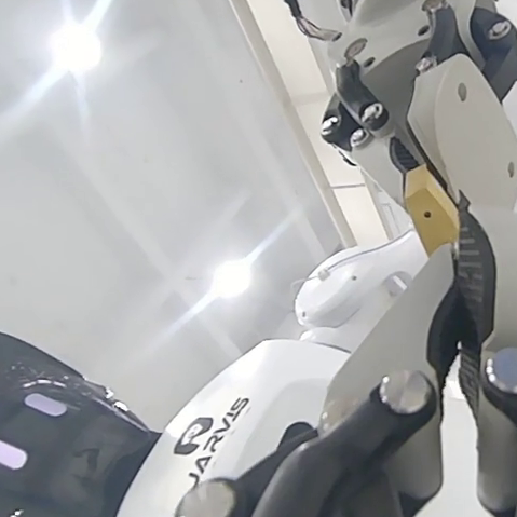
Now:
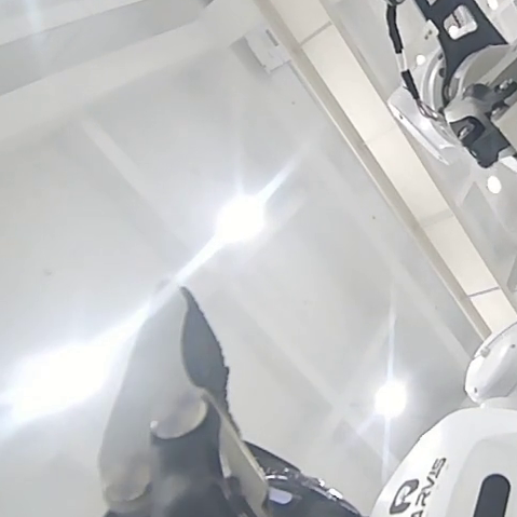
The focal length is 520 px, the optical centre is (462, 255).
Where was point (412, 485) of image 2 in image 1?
[205, 424]
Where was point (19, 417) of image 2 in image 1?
out of view
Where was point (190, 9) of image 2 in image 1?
out of view
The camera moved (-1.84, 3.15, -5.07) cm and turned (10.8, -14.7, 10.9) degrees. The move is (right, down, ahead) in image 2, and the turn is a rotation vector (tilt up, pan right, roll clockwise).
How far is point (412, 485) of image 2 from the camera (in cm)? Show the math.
Same point in image 1: (205, 424)
Lens distortion: too large to triangulate
Estimated depth ≈ 44.2 cm
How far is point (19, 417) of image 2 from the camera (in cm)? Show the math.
Same point in image 1: out of view, so can't triangulate
Estimated depth ≈ 354.0 cm
